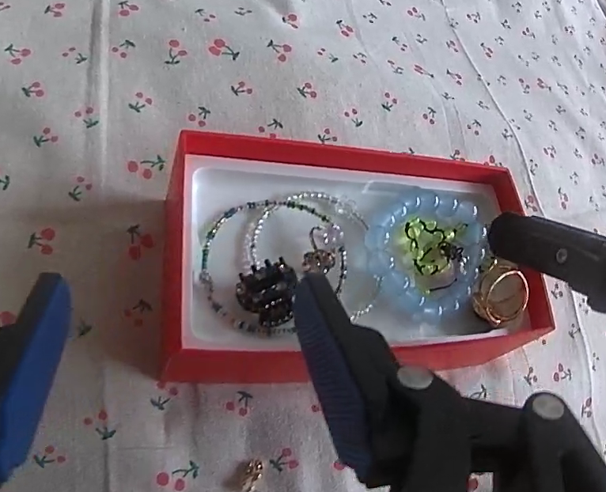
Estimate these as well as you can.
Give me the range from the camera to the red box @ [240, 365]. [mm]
Close to 170 millimetres.
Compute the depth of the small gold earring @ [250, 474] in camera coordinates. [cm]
Roughly 19.1 centimetres from the viewpoint.
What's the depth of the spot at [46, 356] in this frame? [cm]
Around 8.7 centimetres.
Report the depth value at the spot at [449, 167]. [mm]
The camera is 234 millimetres from the spot at [449, 167].
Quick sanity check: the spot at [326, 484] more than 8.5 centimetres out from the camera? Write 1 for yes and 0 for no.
1
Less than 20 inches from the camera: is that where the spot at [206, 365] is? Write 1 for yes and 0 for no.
1
